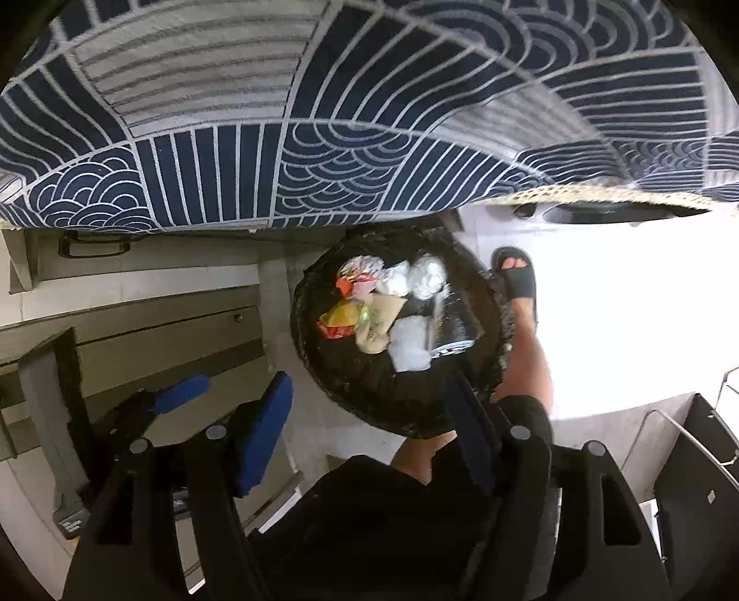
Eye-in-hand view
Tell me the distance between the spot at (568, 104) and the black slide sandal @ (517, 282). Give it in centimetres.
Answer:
68.8
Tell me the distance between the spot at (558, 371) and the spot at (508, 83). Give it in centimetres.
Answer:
86.9
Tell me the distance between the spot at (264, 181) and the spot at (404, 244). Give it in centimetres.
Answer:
21.4
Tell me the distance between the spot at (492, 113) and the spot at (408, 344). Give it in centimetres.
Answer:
30.8
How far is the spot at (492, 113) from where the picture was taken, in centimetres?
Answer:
10.3
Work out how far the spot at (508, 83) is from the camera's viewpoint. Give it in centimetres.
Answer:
7.3
